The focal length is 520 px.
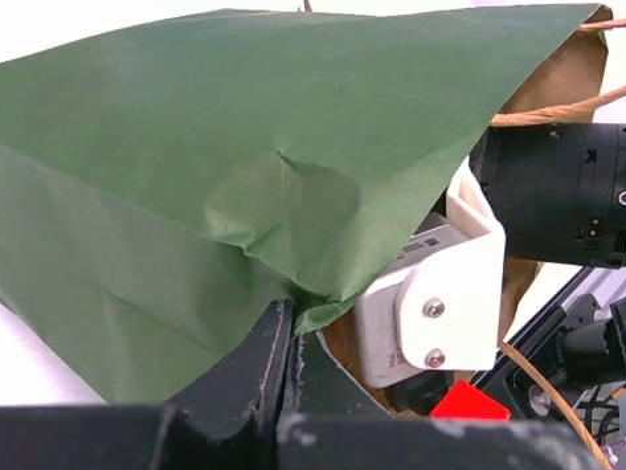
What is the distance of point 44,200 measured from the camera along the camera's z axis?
0.186 metres

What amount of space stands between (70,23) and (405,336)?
1.263 ft

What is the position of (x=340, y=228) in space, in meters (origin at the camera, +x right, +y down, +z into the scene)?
(0.007, -0.002, 0.130)

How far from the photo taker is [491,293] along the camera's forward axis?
0.478 ft

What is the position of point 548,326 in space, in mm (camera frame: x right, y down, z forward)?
(257, 100, 562)

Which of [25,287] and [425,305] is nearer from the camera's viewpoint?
[425,305]

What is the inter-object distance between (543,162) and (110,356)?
0.599ft

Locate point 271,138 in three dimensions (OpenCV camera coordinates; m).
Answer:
(-0.012, -0.027, 0.149)

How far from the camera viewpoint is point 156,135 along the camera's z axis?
16.8cm

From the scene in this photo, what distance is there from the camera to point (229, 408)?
0.076 metres

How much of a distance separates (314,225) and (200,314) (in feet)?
0.165

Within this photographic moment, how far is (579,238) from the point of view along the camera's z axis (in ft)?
0.614

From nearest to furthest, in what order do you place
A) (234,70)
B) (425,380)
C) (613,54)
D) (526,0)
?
(425,380) < (234,70) < (613,54) < (526,0)

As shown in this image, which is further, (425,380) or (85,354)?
(85,354)

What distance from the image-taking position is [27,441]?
3.1cm

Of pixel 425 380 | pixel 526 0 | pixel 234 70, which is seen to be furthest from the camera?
pixel 526 0

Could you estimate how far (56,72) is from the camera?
0.209 m

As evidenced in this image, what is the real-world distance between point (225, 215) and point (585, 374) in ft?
1.620

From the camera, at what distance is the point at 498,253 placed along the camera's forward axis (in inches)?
5.66

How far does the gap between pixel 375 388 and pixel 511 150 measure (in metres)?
0.103

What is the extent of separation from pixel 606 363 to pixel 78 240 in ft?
1.614

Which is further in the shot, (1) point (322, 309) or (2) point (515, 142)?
(2) point (515, 142)

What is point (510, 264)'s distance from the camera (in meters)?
0.208
